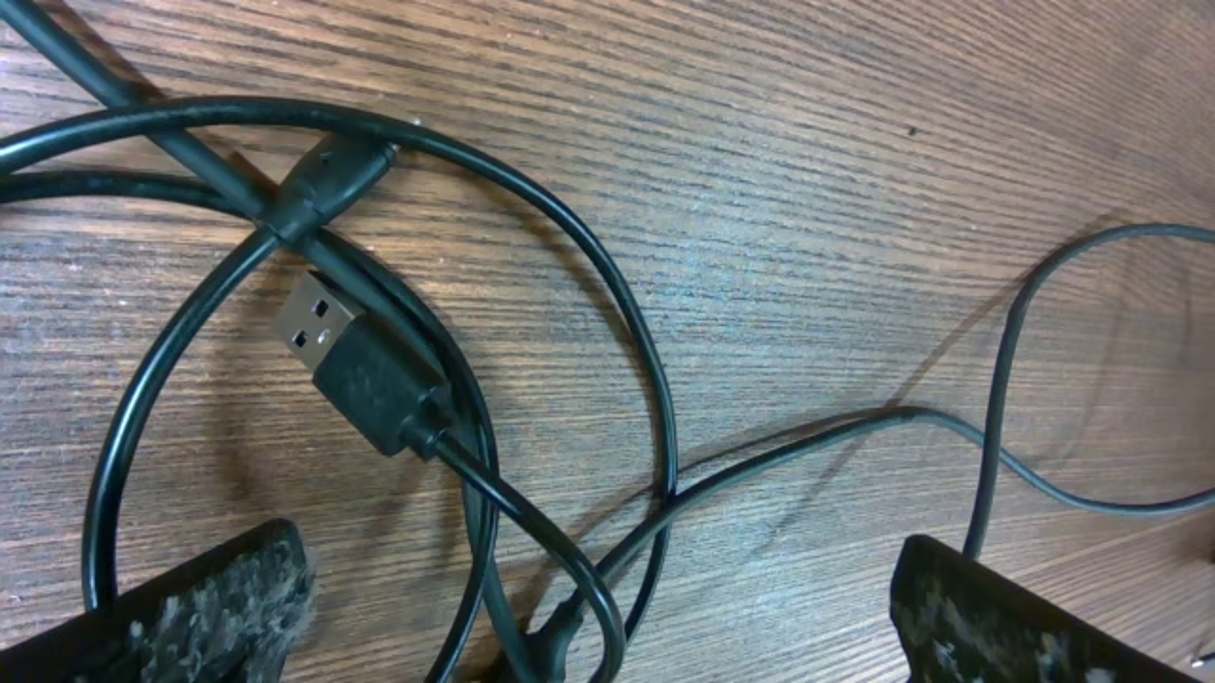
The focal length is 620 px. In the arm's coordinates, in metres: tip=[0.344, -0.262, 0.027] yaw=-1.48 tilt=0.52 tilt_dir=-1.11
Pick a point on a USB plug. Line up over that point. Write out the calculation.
USB plug: at (312, 327)
Where the gripper would land: (514, 457)
Gap right in the image ≈ -0.035 m
Gap up in the image ≈ 0.033 m
Image right, in the arm's axes = (cos(yaw), sin(yaw)) = (cos(-1.48), sin(-1.48)) = (0.091, -0.996)
Image up, in the arm's axes = (-sin(yaw), cos(yaw)) = (0.996, 0.091)
Move = gap right · image right + gap up · image up = -0.035 · (0.091, -0.996) + 0.033 · (0.996, 0.091) = (0.030, 0.038) m
New position = tip + move = (0.344, -0.262) + (0.030, 0.038) = (0.374, -0.224) m
Distance to move = √(0.030² + 0.038²) = 0.048 m
Already lined up (within 0.02 m)? 0.048 ≥ 0.02, so no
